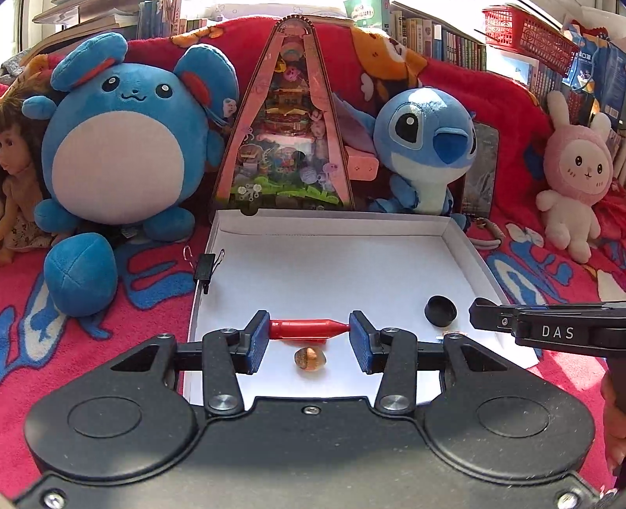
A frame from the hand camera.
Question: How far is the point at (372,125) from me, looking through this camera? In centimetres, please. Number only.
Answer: 34.3

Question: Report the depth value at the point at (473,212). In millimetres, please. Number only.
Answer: 438

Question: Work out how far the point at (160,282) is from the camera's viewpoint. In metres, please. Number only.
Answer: 0.263

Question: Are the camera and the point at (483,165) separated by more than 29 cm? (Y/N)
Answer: Y

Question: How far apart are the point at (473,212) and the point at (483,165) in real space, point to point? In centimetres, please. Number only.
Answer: 8.1

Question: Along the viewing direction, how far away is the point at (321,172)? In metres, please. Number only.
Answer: 0.320

